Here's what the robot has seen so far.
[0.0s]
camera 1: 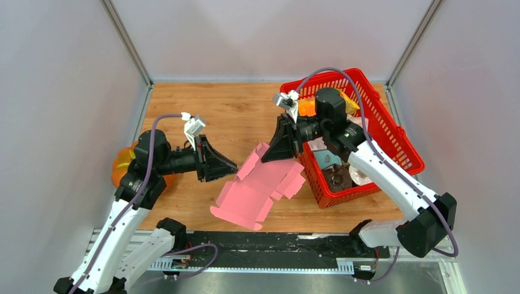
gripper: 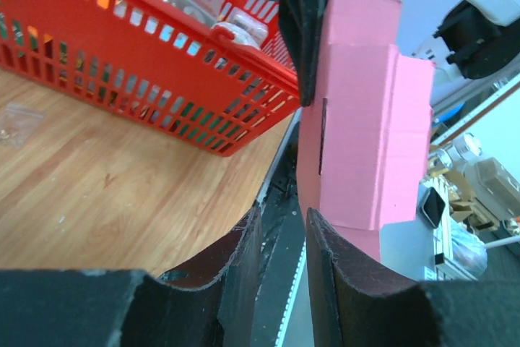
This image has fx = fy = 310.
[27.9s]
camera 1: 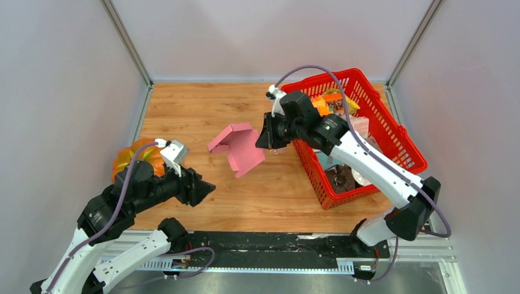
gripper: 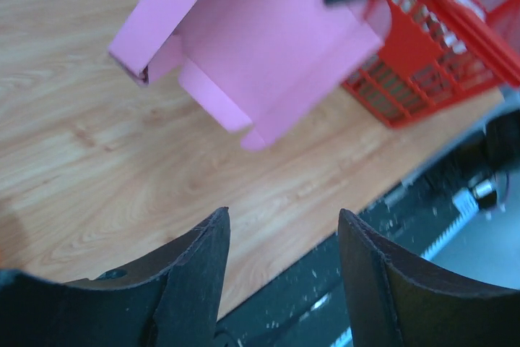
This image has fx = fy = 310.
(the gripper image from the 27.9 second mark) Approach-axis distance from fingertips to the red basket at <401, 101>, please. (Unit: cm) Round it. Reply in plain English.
The red basket at <401, 101> lies ahead of the gripper tips, along the gripper axis, by 32 cm.
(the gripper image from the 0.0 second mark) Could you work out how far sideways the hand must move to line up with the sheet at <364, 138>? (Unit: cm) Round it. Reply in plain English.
The arm's lateral step to align the jaws with the sheet at <364, 138> is 4 cm right.
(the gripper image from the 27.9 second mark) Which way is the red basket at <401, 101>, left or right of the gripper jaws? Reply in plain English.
The red basket at <401, 101> is positioned to the gripper's right.
